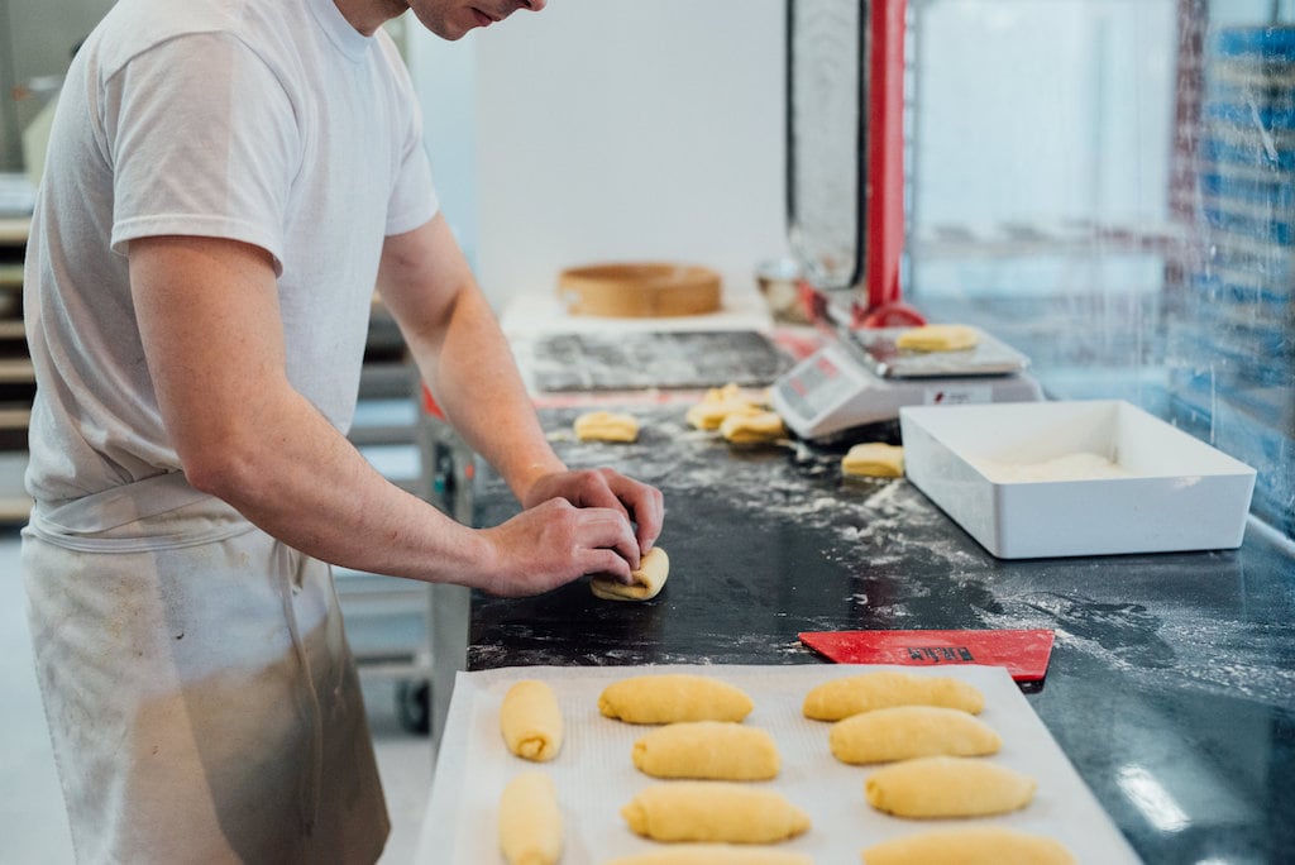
I'm wondering how far the t-shirt sleeve located at (200, 143) is from the floured dough piece located at (713, 813).
Approximately 0.62 m
In this picture, how far from the camera is the t-shirt sleeve located at (200, 143)?
Approximately 1.50 m
Between the red dough scraper located at (939, 650) and the digital kitchen scale located at (894, 380), what's the distance?
Approximately 0.65 m
Checking: how far is the floured dough piece located at (713, 813) from my camera right now?
Approximately 1.39 m
Which is nearer to us in this shot, pixel (182, 648) or the digital kitchen scale?
Pixel (182, 648)
